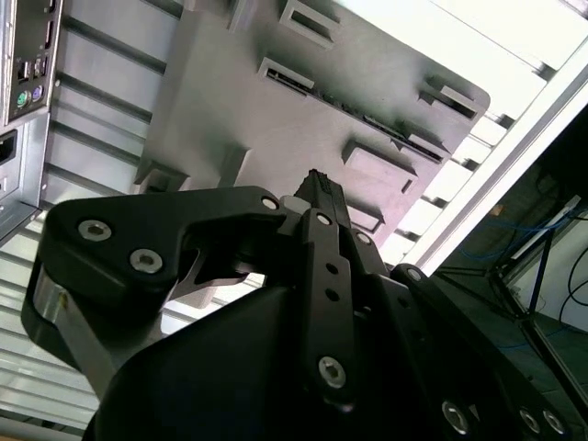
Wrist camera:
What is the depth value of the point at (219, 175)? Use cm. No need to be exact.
approx. 29 centimetres
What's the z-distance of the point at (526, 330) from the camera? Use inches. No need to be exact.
approx. 42 inches
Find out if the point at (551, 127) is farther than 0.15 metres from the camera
yes
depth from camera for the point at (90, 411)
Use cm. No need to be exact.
approx. 49 centimetres
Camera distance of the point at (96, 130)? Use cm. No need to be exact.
approx. 28 centimetres
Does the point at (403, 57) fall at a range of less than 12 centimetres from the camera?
no
